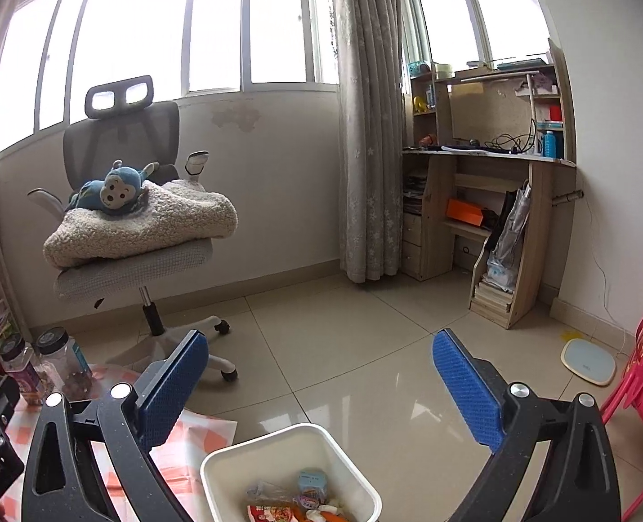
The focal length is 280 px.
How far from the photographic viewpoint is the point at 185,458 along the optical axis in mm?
330

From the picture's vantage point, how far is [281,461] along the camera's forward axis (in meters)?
0.398

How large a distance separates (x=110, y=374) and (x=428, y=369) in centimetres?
95.4

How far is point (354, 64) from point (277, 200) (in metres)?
0.783

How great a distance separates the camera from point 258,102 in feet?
3.920

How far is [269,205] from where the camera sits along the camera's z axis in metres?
1.380

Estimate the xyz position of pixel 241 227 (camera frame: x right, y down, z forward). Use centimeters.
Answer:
(-40.4, -16.8, 135.3)

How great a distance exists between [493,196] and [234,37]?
1.597 metres

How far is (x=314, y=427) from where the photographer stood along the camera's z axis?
401 millimetres

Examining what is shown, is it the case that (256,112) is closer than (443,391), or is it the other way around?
(443,391)

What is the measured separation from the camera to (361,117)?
1124 mm

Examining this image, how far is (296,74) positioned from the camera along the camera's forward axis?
1246mm

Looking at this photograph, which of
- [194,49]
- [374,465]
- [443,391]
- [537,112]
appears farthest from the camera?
[194,49]

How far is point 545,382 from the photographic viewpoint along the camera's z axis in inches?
25.13

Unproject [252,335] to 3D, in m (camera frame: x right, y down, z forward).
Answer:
(-0.290, 0.311, 1.106)

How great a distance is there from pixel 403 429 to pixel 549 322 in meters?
0.880

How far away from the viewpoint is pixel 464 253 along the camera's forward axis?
5.105ft

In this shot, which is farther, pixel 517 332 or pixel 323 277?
pixel 323 277

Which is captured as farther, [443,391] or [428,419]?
[443,391]

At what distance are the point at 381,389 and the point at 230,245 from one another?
98.6 centimetres

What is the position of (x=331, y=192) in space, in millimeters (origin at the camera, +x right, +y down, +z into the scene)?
(53, -375, 1499)

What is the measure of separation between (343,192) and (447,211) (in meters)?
0.589

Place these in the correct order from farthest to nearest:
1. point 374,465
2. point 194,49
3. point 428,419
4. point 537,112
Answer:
point 194,49 > point 537,112 > point 428,419 > point 374,465
